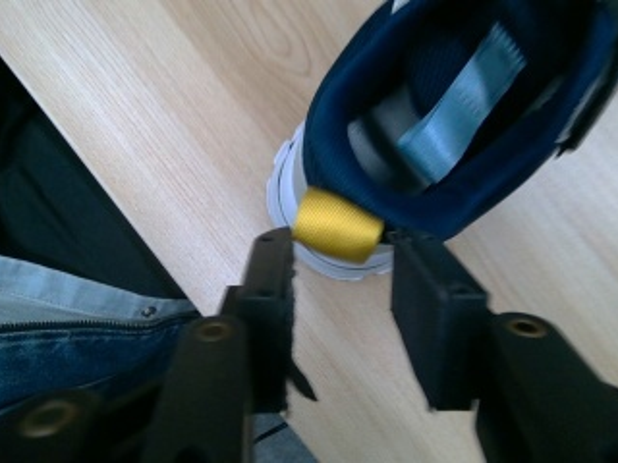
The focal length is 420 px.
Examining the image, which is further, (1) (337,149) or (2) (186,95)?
(2) (186,95)

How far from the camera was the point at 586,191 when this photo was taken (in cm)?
20.1

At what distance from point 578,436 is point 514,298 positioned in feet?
0.567

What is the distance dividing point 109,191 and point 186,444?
7.69 inches

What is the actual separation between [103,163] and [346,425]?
184mm

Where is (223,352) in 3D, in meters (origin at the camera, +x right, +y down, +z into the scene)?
(-0.013, 0.019, 0.065)

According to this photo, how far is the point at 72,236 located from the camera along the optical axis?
0.294 metres

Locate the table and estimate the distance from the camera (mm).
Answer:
(140,124), 213 mm

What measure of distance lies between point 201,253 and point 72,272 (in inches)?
5.33

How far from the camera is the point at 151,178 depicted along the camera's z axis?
214mm

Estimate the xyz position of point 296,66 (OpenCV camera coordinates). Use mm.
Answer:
(-6, -81, 207)

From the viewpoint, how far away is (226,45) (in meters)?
0.208

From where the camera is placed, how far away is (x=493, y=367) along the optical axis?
65mm

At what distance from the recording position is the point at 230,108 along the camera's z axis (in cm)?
21.0

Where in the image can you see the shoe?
(468,107)

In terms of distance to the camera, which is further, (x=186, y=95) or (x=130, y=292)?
(x=130, y=292)

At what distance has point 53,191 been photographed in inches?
11.64

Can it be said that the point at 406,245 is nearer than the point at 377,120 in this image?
Yes

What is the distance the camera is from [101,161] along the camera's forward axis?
0.708 ft
